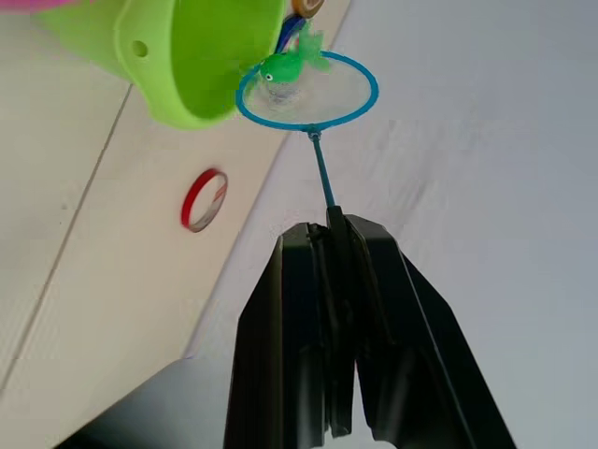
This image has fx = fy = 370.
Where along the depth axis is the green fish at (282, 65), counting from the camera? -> Roughly 20.4 centimeters.
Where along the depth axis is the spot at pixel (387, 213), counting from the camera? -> Roughly 64.2 centimeters.
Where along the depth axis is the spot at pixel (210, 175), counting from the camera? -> Roughly 44.7 centimeters.
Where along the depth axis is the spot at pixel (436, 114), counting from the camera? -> Roughly 62.1 centimeters.
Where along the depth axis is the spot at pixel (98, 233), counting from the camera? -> Roughly 31.1 centimeters.
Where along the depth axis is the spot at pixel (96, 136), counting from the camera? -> Roughly 25.9 centimeters.
